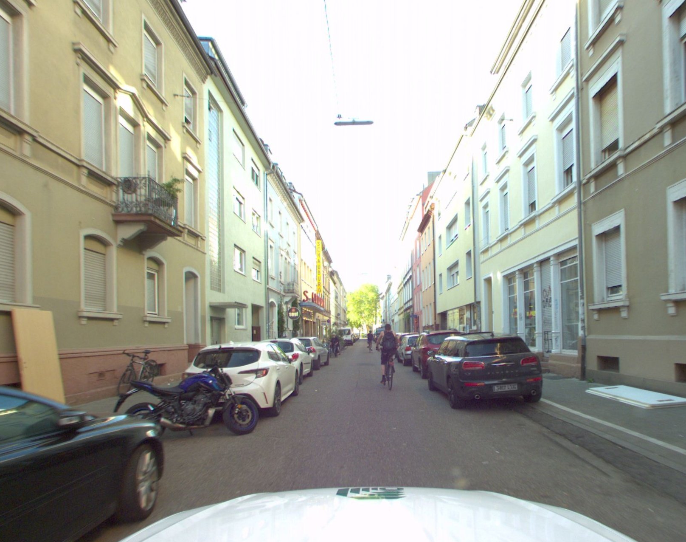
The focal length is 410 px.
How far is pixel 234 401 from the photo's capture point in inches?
255

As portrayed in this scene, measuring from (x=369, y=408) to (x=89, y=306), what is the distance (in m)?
6.94

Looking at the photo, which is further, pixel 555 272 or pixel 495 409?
pixel 555 272

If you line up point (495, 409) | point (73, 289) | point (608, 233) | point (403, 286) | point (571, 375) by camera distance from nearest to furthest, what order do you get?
1. point (495, 409)
2. point (73, 289)
3. point (608, 233)
4. point (571, 375)
5. point (403, 286)

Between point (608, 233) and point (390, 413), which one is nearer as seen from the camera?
point (390, 413)

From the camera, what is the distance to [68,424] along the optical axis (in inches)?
112

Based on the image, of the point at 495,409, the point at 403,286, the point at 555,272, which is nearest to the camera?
the point at 495,409

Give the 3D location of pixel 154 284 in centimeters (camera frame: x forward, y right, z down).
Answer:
(1293, -571, 46)

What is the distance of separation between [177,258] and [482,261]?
1342cm

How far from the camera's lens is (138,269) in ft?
38.4

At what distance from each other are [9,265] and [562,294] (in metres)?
13.5

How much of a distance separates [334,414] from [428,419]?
5.75ft

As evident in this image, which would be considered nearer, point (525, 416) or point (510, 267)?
point (525, 416)

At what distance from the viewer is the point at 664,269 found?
765 cm

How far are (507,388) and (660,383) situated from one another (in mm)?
3003

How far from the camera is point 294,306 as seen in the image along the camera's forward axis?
3514cm

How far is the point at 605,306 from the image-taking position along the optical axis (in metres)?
9.34

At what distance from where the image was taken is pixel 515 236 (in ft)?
51.2

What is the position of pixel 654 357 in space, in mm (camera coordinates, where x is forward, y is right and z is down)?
(7609, 6114, 1666)

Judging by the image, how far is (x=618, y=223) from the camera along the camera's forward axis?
9.22 metres

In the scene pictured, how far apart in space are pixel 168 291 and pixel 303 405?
6.94m

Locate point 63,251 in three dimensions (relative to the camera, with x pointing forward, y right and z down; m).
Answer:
(8.94, -5.72, -0.34)

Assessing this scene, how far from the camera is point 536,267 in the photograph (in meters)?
13.8
